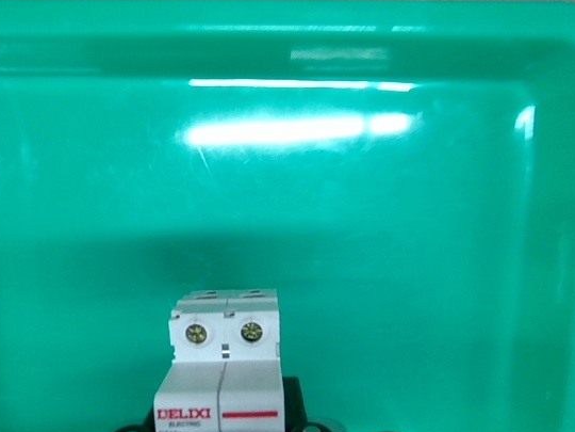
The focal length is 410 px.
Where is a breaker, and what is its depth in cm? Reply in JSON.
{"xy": [219, 399], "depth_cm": 11.4}
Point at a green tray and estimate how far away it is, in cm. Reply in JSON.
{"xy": [378, 161], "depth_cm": 20.4}
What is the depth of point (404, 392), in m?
0.222
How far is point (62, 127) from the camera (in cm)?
20.1
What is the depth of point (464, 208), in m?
0.208
